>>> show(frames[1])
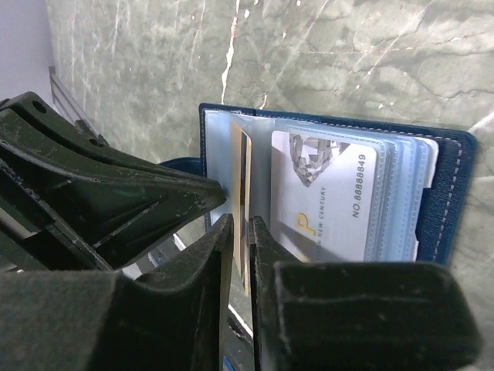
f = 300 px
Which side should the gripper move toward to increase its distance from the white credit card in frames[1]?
Left
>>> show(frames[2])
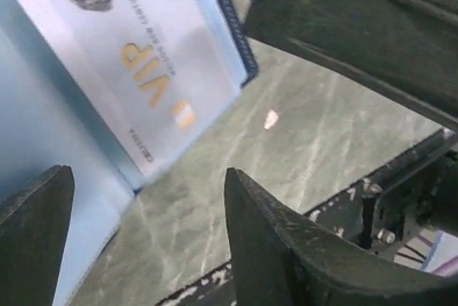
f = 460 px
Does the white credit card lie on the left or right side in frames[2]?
Left
